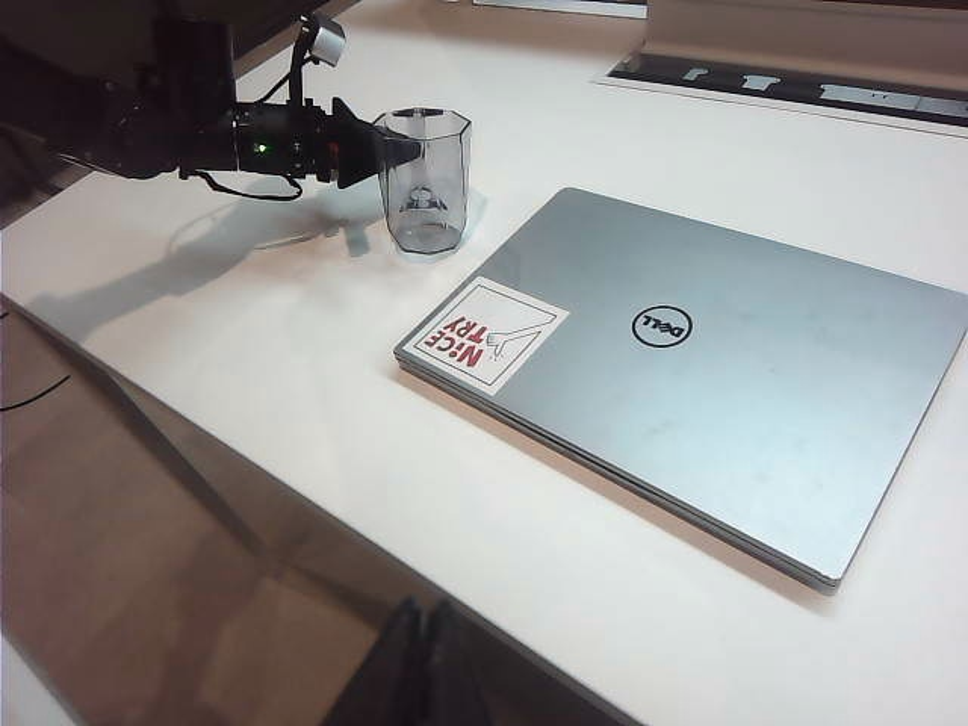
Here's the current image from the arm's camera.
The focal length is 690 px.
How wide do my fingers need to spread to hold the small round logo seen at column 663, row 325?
about 3.9 cm
